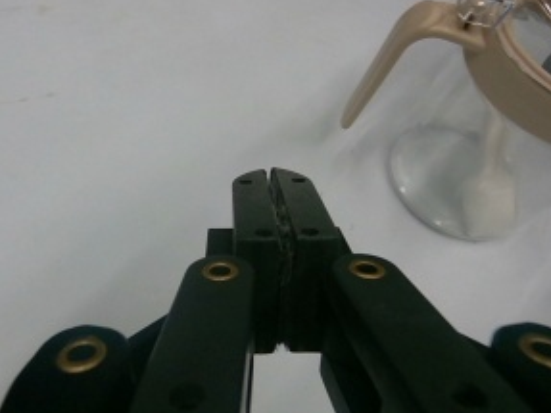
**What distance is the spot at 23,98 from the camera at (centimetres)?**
Close to 21.2 centimetres.

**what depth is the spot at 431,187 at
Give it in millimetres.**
230 millimetres.

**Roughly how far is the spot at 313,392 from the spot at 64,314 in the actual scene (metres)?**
0.108 metres

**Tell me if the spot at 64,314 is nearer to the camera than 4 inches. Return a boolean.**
false

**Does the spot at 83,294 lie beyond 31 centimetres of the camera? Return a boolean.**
false

